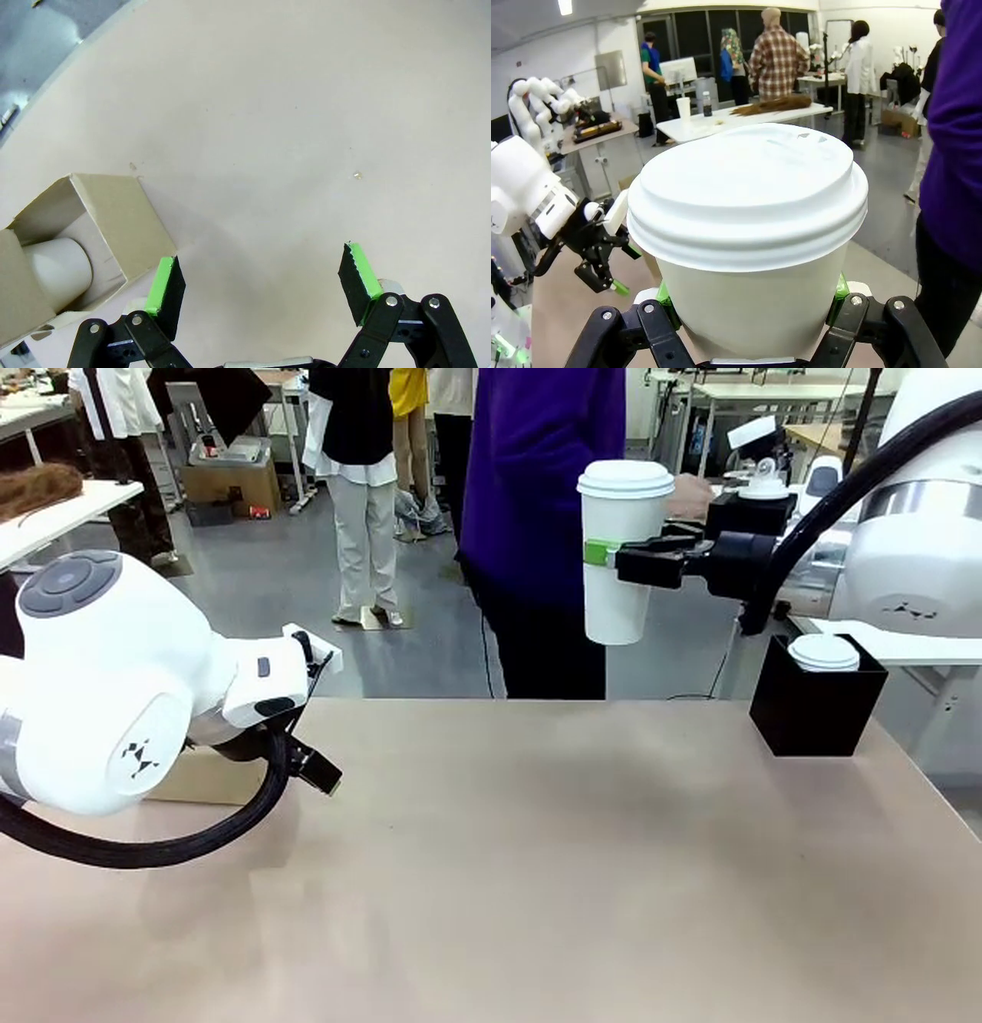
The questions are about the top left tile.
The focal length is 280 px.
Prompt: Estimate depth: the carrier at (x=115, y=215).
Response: Approx. 18.9cm.

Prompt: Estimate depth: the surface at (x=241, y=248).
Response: Approx. 23.8cm.

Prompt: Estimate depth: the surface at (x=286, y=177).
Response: Approx. 23.6cm.

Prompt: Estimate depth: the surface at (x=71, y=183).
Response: Approx. 18.4cm.

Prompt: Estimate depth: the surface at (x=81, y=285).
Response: Approx. 24.0cm.

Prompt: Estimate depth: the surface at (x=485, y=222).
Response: Approx. 20.4cm.

